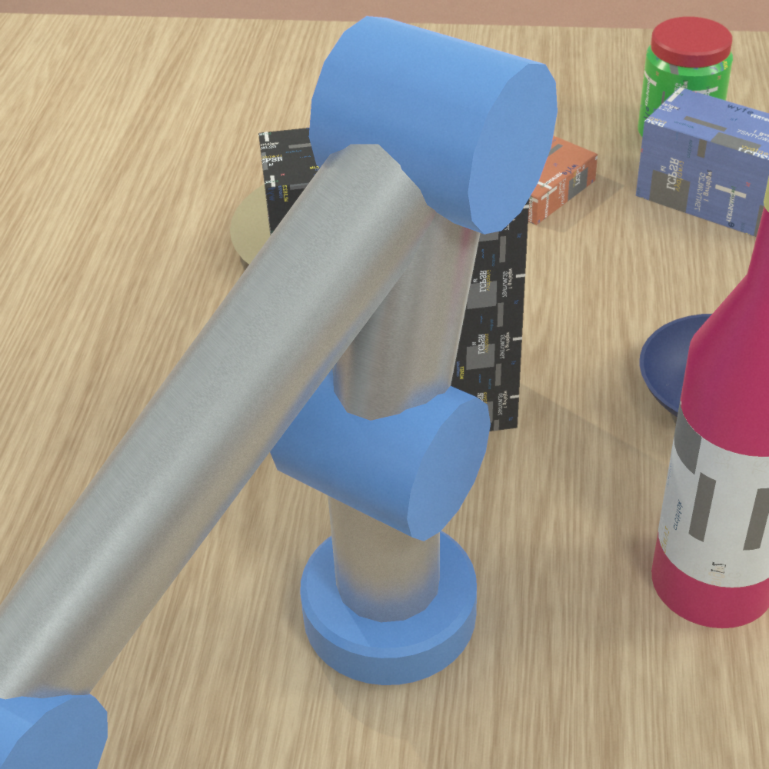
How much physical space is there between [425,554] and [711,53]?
1.928 ft

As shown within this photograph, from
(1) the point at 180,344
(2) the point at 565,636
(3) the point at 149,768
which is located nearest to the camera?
(3) the point at 149,768

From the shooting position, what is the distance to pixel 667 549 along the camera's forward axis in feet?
2.52

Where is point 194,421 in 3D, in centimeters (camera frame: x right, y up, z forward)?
(-8.8, -1.7, 59.6)

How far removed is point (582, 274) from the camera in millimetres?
1038

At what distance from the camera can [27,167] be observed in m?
1.18

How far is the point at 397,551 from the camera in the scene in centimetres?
70.6

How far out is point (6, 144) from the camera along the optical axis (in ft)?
3.98

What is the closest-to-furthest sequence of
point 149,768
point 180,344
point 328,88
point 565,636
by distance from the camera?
point 328,88 → point 149,768 → point 565,636 → point 180,344

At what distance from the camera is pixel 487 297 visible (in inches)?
32.48

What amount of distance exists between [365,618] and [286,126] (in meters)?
0.61

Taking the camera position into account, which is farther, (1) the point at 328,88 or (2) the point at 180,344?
(2) the point at 180,344

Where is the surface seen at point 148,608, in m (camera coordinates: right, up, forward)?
(-0.115, -0.109, 0.626)

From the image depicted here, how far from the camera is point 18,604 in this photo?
616 mm

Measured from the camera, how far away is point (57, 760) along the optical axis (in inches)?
24.71

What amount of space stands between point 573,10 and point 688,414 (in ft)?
7.11

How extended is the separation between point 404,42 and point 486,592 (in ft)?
1.20

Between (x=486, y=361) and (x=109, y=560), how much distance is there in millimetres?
341

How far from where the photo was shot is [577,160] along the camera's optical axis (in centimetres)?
110.7

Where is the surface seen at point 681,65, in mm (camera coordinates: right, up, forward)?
(255, 273, 1101)

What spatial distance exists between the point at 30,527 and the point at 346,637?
250mm

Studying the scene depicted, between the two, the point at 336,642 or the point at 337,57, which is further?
the point at 336,642
